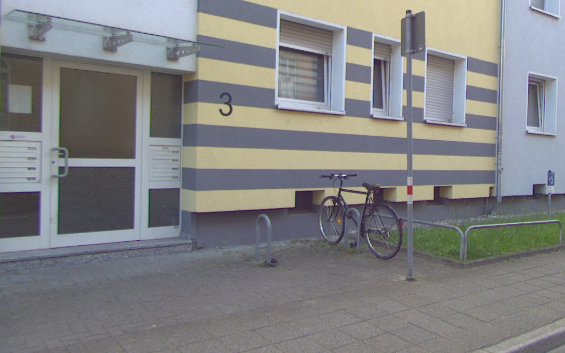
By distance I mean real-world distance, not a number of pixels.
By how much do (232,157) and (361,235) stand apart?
203 centimetres

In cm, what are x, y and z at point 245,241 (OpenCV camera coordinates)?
(-51, 88, 737)

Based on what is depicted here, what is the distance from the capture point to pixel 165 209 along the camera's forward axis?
23.3 feet

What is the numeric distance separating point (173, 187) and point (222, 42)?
6.53 ft

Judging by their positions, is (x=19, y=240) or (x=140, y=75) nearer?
(x=19, y=240)

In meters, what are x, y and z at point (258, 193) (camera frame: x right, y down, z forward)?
(-0.32, 0.22, 7.28)

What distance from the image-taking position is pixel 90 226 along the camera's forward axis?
21.5 ft

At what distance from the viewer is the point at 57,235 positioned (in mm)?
6369

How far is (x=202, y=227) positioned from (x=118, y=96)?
8.83ft

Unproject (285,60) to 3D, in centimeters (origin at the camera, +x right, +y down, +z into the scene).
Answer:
(7, -176, 798)

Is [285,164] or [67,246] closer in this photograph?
[67,246]

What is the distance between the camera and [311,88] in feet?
26.9

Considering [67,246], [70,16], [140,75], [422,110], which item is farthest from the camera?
[422,110]

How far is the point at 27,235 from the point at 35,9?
94.4 inches

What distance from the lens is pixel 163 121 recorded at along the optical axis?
6.96 m

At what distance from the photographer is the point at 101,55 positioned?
20.2 feet

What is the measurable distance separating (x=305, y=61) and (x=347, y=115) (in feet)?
3.56

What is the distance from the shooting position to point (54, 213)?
6331 mm

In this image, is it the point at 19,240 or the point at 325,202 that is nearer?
the point at 19,240

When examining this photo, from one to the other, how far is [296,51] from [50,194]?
4028mm

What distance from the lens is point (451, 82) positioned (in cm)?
987

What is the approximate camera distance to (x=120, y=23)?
6207mm

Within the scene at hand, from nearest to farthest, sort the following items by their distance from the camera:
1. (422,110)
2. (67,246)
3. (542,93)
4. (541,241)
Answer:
1. (67,246)
2. (541,241)
3. (422,110)
4. (542,93)
